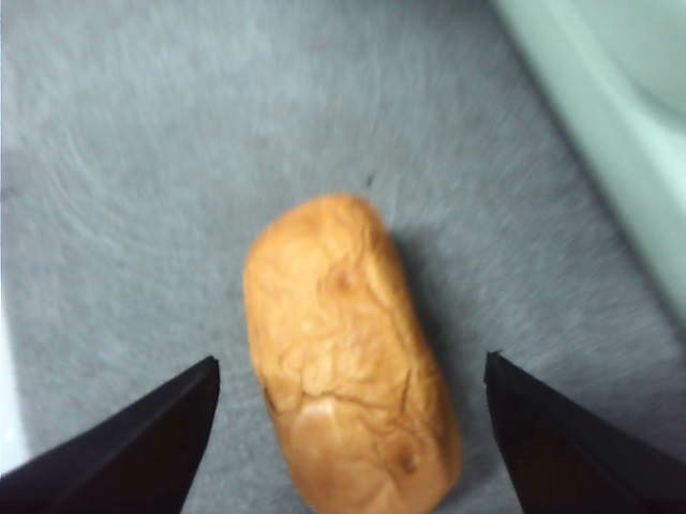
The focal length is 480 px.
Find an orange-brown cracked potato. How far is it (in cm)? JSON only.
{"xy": [354, 384], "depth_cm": 11.8}
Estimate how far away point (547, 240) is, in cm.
17.6
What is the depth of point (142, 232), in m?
0.185
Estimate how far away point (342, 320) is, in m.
0.122
